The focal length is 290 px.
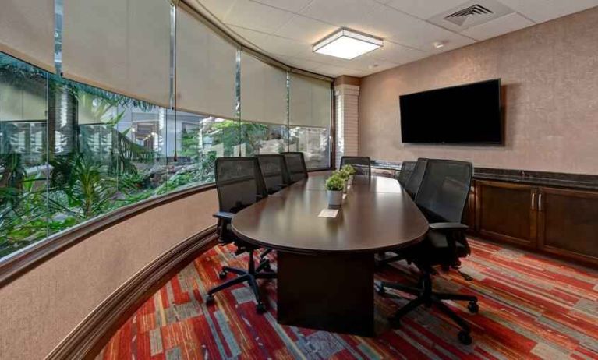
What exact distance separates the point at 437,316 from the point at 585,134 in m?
2.91

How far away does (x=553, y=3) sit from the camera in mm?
3082

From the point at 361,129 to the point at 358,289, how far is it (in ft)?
16.1

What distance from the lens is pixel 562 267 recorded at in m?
3.15

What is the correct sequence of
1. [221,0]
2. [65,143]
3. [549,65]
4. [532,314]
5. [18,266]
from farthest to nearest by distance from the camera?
[549,65], [221,0], [532,314], [65,143], [18,266]

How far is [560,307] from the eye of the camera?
2.35 metres

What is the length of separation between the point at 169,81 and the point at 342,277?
2.48 metres

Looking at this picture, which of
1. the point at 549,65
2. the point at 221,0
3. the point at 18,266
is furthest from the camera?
the point at 549,65

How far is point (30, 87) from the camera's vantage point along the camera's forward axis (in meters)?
1.42

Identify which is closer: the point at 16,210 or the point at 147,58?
the point at 16,210

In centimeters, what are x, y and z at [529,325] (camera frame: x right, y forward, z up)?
(166, 210, -105)

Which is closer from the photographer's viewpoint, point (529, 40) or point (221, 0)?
point (221, 0)

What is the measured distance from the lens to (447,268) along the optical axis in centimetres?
212

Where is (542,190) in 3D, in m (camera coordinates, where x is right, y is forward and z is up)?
(2.77, 3.32, -0.12)

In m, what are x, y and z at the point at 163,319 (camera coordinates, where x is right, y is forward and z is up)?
(-1.00, 2.14, -1.02)

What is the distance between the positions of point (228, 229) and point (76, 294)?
101 centimetres

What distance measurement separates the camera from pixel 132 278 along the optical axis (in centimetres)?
228

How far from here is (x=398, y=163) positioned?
5523mm

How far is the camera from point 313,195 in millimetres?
2732

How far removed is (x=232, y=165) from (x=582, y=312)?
3.10 meters

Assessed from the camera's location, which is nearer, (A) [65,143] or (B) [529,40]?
(A) [65,143]

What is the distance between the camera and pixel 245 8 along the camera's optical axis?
3152 mm

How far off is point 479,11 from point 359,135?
329cm
